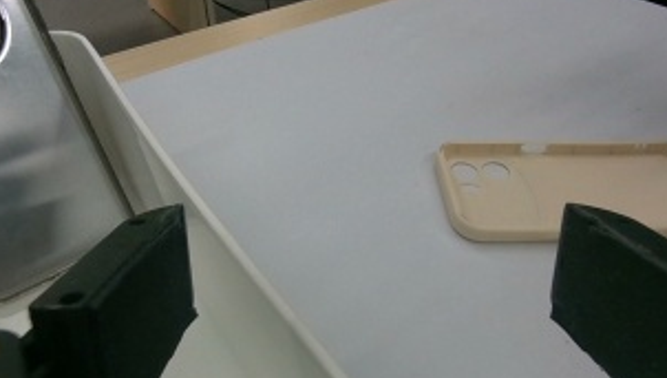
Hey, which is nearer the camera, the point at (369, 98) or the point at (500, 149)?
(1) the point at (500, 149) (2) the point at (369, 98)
1
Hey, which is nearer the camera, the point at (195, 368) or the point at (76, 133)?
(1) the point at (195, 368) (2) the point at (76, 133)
1
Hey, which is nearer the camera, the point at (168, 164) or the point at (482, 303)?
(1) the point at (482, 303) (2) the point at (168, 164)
2
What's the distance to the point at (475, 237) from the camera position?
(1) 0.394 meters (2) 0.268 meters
2
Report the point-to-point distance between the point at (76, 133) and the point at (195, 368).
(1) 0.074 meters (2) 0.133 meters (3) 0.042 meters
2
